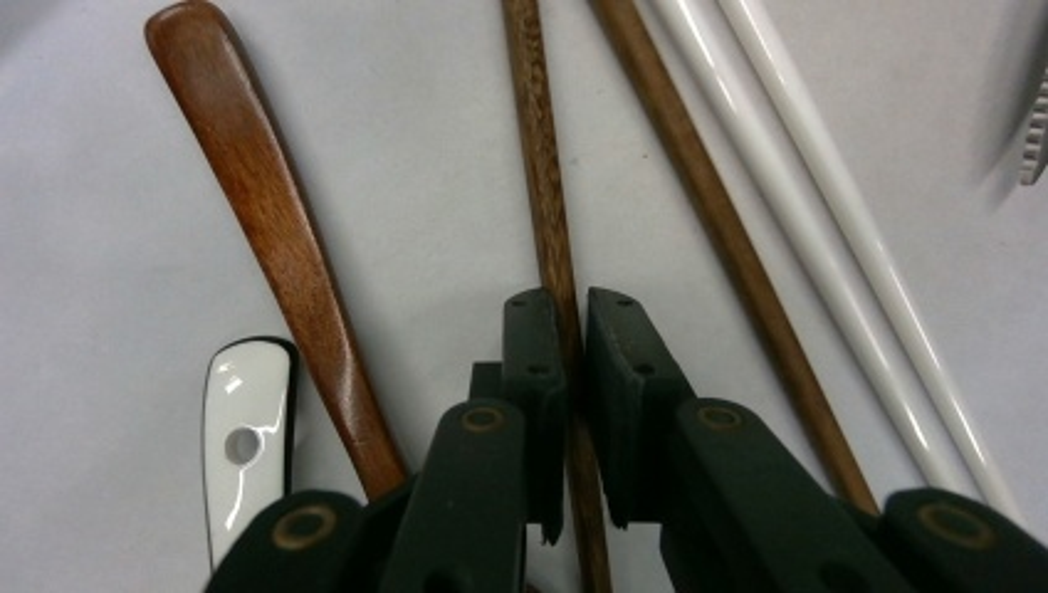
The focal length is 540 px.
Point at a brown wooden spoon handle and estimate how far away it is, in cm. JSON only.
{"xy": [191, 35], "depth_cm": 10.1}
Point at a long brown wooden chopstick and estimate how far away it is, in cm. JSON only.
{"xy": [779, 332], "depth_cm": 11.1}
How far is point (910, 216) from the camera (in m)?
0.11
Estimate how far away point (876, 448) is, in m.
0.11
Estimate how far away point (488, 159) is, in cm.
11.0
